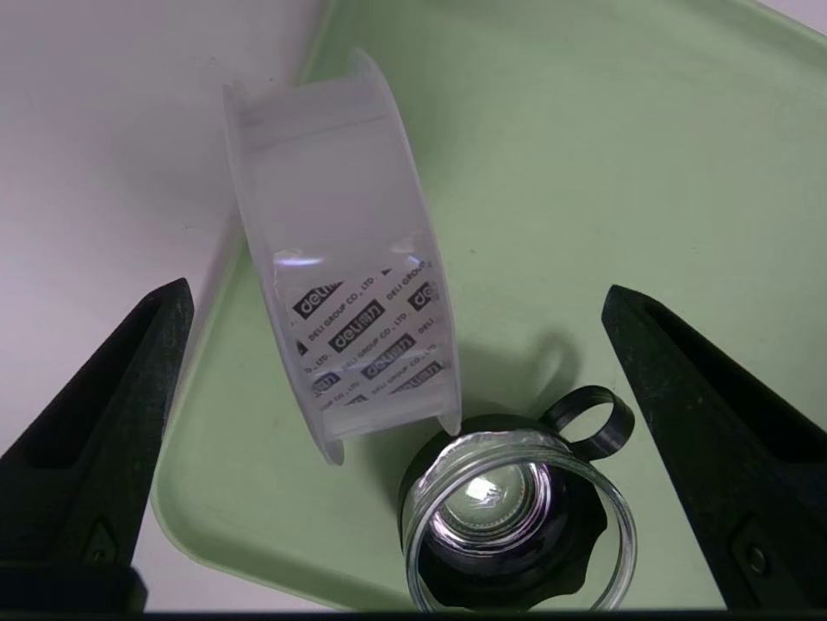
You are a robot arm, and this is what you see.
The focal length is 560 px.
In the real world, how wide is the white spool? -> Looks like 1.4 in.
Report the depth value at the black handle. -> About 7.3 in from the camera.
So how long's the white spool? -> Around 3.2 in long.
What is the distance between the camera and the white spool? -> About 4.4 in.
